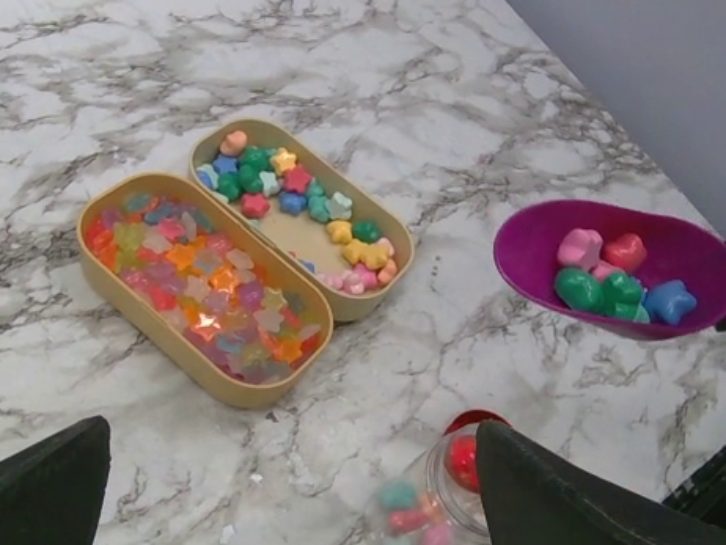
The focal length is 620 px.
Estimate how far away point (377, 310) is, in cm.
50.9
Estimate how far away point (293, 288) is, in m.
0.454
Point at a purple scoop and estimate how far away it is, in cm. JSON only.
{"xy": [685, 253], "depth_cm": 29.5}
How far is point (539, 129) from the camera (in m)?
0.696
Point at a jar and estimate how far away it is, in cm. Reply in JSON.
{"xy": [425, 517], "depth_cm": 37.3}
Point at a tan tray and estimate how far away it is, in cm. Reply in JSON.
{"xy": [222, 387], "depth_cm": 40.7}
